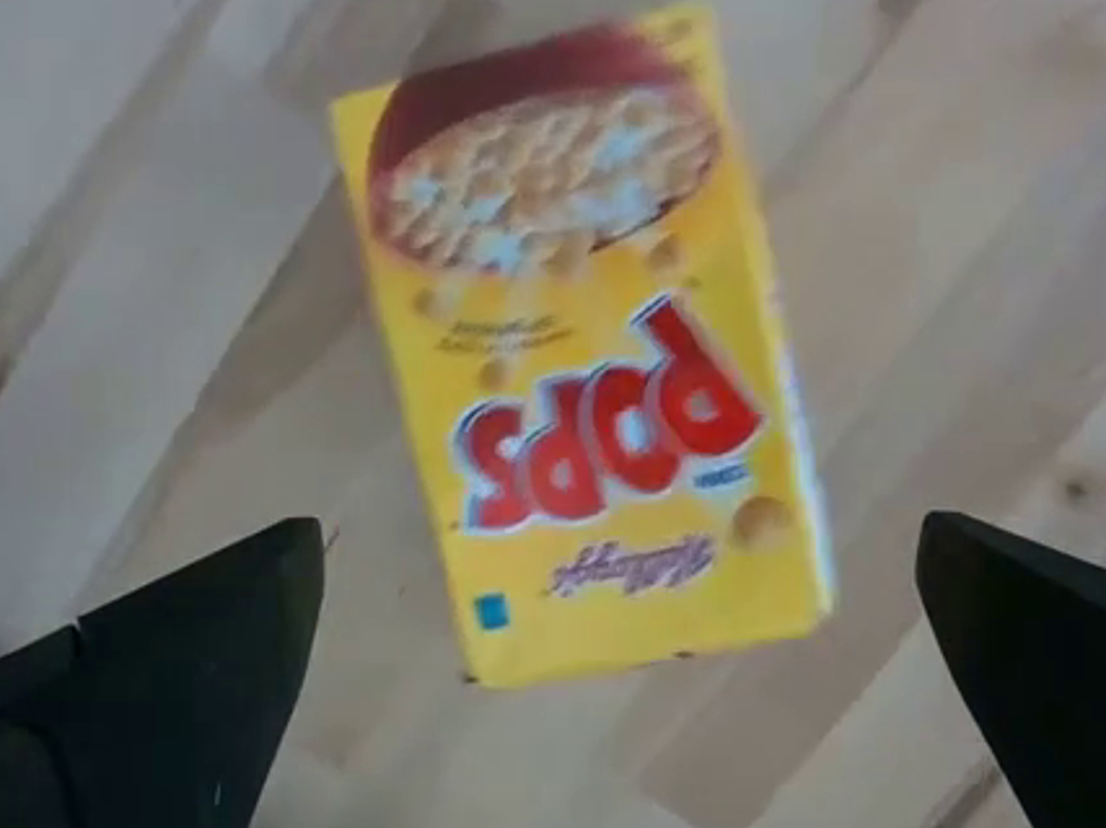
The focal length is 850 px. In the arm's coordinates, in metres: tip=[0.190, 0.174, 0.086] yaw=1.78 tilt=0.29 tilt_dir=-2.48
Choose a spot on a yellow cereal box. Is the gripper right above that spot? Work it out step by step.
Yellow cereal box: pixel (594, 423)
Where the gripper would land: (655, 485)
Offset right in the image ~ -0.012 m
Offset up in the image ~ 0.012 m
Image right, in the arm's axes = (cos(yaw), sin(yaw)) = (cos(1.78), sin(1.78)) = (-0.208, 0.978)
Image up, in the arm's axes = (-sin(yaw), cos(yaw)) = (-0.978, -0.208)
Move = offset right * image right + offset up * image up = -0.012 * (-0.208, 0.978) + 0.012 * (-0.978, -0.208) = (-0.009, -0.014) m
Goal = tip + move = (0.190, 0.174) + (-0.009, -0.014) = (0.181, 0.160) m
Length of the move = sqrt((-0.009)**2 + (-0.014)**2) = 0.017 m
Lined up (within 0.02 m)? 0.017 < 0.02, so yes
